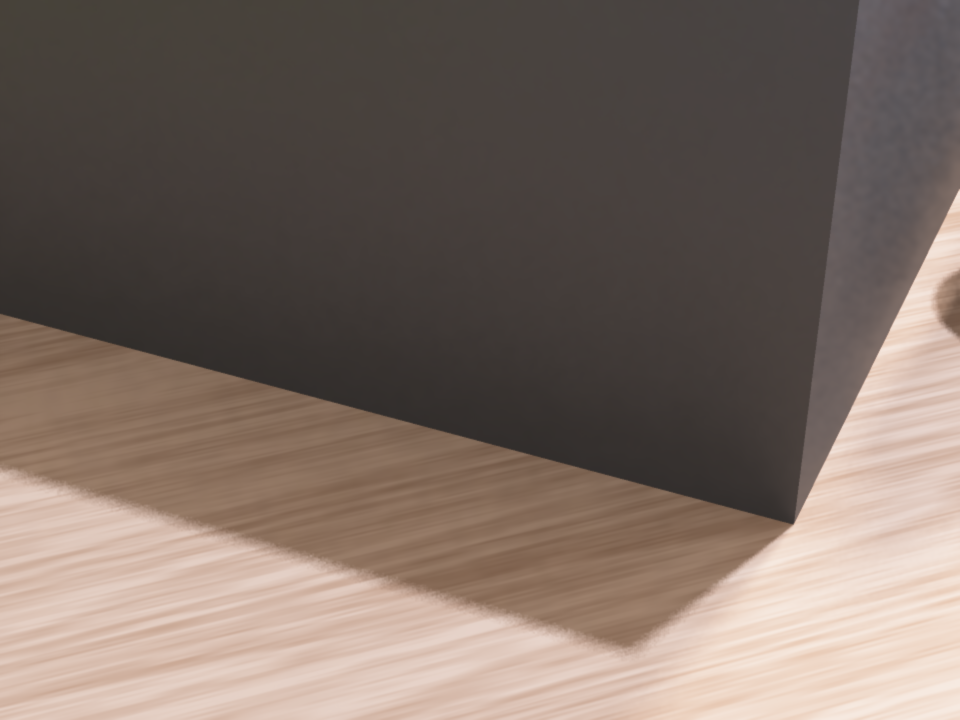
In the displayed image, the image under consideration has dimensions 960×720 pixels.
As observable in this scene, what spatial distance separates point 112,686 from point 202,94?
19.8 centimetres

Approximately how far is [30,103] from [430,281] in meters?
0.153

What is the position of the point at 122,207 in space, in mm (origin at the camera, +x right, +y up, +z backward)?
(-123, 53, -778)

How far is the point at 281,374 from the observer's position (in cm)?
79.0

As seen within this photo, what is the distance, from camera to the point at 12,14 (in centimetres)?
75.3

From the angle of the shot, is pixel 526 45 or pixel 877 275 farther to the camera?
pixel 877 275

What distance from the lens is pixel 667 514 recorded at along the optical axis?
2.423 ft

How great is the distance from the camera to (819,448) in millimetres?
747

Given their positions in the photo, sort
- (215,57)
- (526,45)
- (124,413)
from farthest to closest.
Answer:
(124,413), (215,57), (526,45)

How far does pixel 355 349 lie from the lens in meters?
0.770

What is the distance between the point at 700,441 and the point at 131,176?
0.214 meters

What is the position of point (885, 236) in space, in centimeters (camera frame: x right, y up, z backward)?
(13.9, 4.2, -77.1)

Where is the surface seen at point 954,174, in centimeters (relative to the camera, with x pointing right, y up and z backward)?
(18.8, 7.4, -89.4)

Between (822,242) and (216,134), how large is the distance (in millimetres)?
206

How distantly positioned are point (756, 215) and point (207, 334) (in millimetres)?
215

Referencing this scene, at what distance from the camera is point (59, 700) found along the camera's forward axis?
660mm

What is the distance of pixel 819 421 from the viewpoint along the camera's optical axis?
28.90 inches

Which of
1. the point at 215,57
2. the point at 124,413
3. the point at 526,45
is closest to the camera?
the point at 526,45

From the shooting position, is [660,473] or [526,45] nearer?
[526,45]

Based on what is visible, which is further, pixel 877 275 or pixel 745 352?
pixel 877 275

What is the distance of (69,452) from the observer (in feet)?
2.494

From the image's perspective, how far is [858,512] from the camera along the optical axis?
0.741 metres

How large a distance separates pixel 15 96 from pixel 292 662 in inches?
9.00
